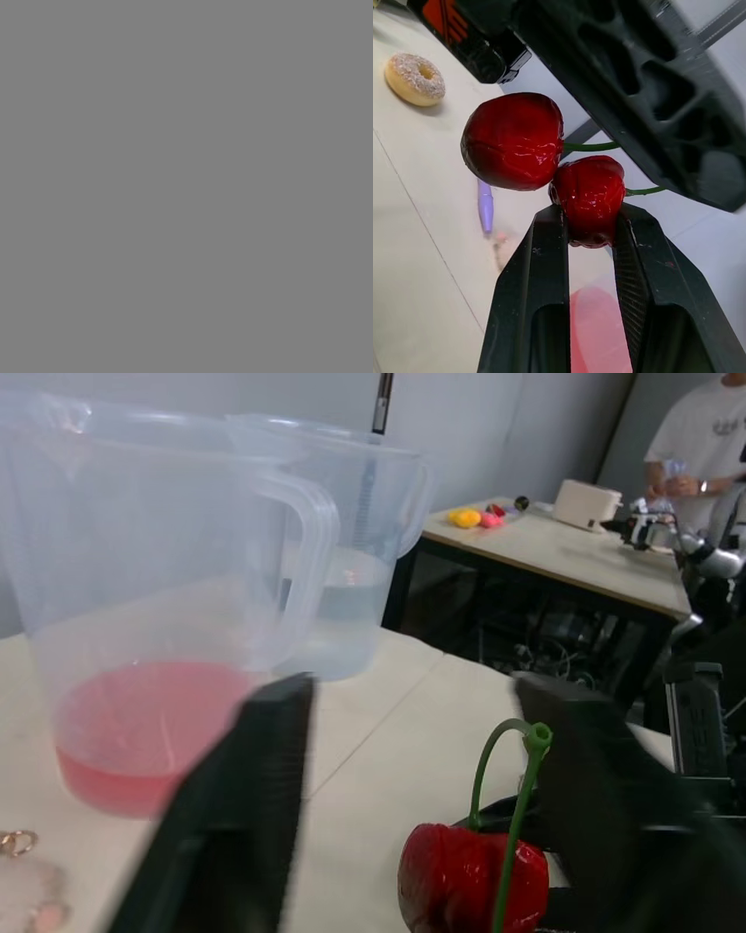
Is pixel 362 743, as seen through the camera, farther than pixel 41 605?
Yes

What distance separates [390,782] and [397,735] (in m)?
0.070

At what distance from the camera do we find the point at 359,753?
437 millimetres

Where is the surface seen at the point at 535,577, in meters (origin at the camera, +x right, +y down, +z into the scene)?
(0.415, -0.195, 1.168)

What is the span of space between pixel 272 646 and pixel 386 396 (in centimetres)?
101.5

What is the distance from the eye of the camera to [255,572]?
27.8 centimetres

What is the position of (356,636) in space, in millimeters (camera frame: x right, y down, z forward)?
(-18, -20, 538)

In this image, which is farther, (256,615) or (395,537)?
(395,537)

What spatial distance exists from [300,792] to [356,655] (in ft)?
1.547

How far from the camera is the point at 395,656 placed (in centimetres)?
62.0

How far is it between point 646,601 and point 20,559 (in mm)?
1171

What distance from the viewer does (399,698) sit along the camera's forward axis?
532 mm

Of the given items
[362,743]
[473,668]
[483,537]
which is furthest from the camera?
[483,537]

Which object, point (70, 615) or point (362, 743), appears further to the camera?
point (362, 743)

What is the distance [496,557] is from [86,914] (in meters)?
1.125

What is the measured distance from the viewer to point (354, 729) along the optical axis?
18.38 inches

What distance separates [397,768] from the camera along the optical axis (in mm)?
427

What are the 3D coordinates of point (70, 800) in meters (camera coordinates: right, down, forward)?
(-0.223, 0.108, 0.335)

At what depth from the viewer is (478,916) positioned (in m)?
0.080

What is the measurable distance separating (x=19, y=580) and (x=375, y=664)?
1.279 ft

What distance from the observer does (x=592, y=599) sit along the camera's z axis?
3.676 ft

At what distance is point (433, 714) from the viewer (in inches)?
20.25

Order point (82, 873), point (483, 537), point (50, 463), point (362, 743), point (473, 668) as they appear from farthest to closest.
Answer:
point (483, 537), point (473, 668), point (362, 743), point (82, 873), point (50, 463)
